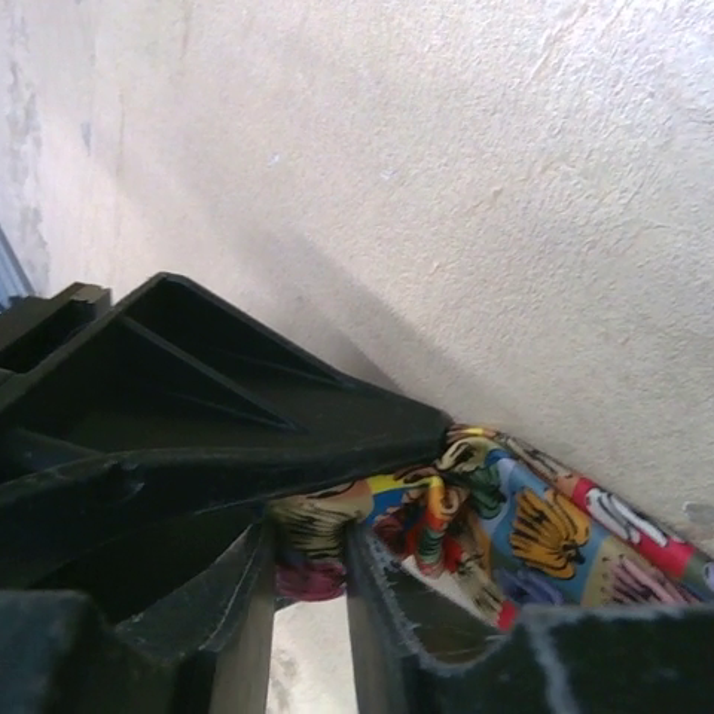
Locate the multicoloured floral fabric necktie and estimate the distance from the camera (inches).
=> x=531, y=528, 5.3 inches
